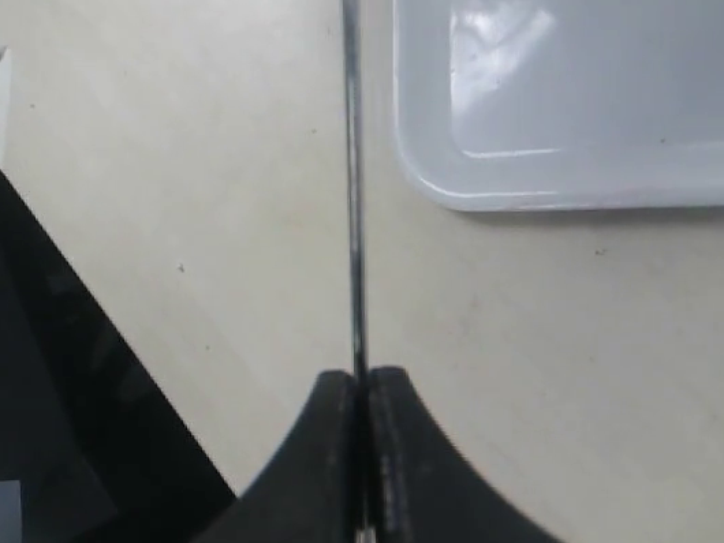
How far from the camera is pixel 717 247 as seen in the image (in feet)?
0.633

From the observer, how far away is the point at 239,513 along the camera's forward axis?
7.5 cm

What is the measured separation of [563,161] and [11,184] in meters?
0.316

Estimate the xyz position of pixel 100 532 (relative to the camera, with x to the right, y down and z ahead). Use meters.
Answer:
(-0.122, 0.122, 0.323)

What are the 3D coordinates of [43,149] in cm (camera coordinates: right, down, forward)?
(-17.2, -6.6, 36.2)

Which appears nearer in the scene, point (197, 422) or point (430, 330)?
point (430, 330)

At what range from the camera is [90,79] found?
34.2cm

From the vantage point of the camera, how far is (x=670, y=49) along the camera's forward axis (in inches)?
7.80

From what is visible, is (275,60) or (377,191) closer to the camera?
(377,191)

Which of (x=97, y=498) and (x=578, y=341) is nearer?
(x=578, y=341)

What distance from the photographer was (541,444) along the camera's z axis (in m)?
0.219

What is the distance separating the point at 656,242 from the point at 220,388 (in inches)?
7.22

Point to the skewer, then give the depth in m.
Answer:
(353, 184), 0.258 m

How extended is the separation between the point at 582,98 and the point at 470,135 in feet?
0.125

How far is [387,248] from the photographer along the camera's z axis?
250mm

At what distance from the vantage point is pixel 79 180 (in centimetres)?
34.6

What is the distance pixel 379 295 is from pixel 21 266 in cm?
26.3

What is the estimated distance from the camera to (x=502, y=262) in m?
0.226
